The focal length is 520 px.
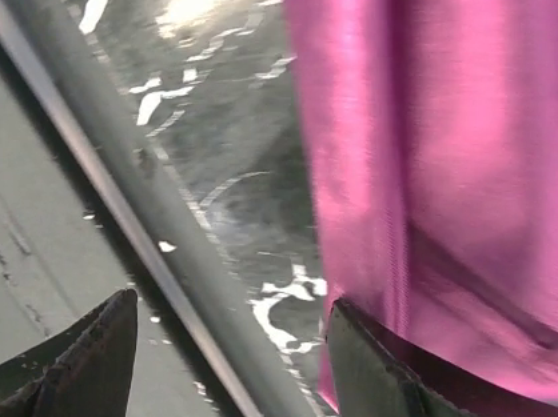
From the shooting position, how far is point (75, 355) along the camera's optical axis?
0.309 ft

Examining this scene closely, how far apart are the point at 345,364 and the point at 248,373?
0.290 ft

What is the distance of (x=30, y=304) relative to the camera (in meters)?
0.227

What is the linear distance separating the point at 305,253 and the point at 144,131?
0.223ft

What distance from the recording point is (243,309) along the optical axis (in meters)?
0.191

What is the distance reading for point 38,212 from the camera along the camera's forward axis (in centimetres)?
20.6

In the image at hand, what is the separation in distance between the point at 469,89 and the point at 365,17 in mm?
31

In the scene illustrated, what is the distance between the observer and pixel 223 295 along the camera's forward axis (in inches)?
7.55

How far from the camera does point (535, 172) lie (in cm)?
13.2

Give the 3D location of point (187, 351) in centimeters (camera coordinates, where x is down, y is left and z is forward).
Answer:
(5.9, 3.8, 21.0)

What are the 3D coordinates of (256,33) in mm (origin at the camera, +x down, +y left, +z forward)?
(-49, 7, 151)

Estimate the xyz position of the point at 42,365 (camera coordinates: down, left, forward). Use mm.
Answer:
(28, 42, 88)

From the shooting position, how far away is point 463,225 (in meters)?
0.144

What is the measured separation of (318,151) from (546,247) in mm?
62

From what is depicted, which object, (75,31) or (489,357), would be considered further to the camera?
(75,31)

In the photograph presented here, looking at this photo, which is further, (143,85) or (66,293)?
(66,293)

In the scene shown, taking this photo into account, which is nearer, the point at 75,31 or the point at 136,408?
the point at 75,31

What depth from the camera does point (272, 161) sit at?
16.4 cm

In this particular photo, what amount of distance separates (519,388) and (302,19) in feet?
0.380

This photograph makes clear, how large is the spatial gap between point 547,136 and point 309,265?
0.078 meters

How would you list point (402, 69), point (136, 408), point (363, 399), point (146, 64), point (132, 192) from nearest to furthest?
1. point (363, 399)
2. point (402, 69)
3. point (146, 64)
4. point (132, 192)
5. point (136, 408)

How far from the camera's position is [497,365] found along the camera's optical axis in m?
0.148

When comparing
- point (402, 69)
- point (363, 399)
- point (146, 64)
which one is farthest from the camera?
point (146, 64)
